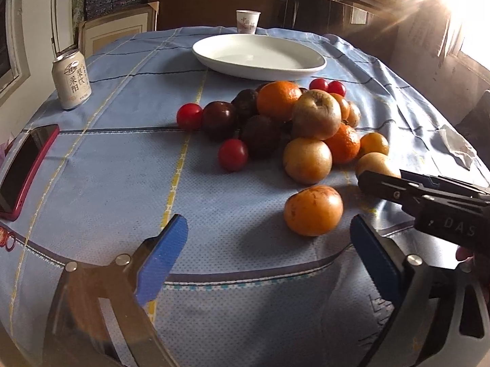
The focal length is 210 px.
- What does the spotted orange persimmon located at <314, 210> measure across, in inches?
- My estimate is 1.5 inches.
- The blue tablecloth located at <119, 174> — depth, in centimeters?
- Maybe 15.6 centimeters.
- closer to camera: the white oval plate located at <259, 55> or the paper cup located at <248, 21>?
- The white oval plate.
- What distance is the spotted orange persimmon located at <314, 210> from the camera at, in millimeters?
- 117 millimeters, roughly.
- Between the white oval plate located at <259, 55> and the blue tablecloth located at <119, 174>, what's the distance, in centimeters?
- About 36.1 centimeters apart.
